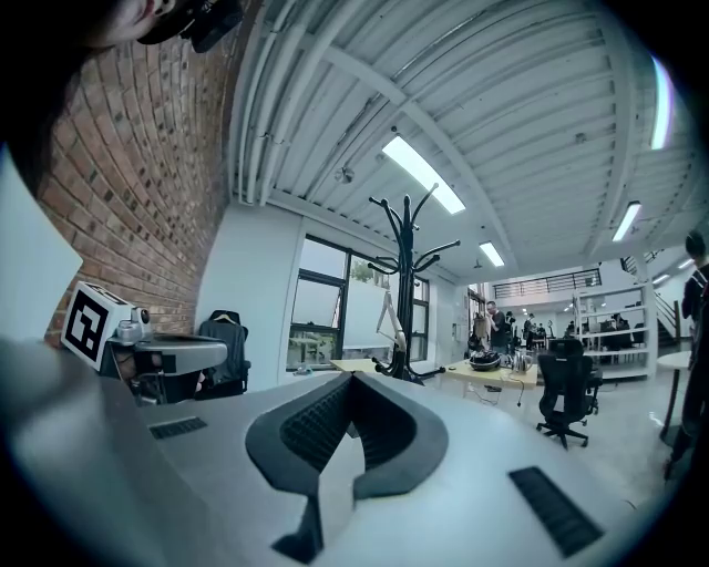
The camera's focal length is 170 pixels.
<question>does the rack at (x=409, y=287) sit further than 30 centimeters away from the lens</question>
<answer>yes</answer>
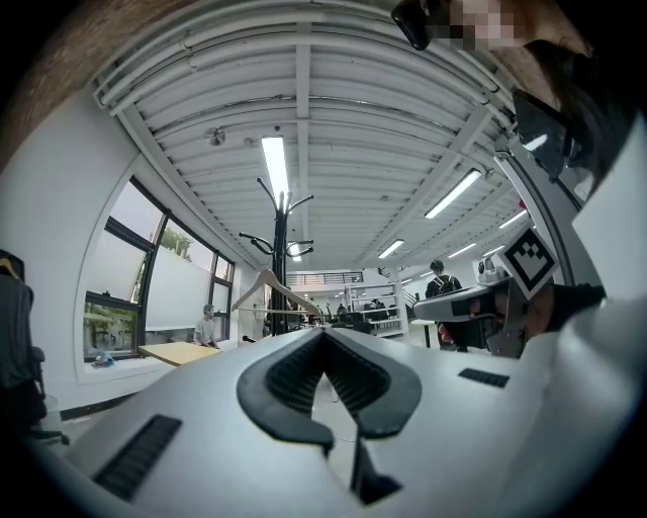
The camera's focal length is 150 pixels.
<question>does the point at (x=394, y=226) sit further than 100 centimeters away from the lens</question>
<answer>yes</answer>
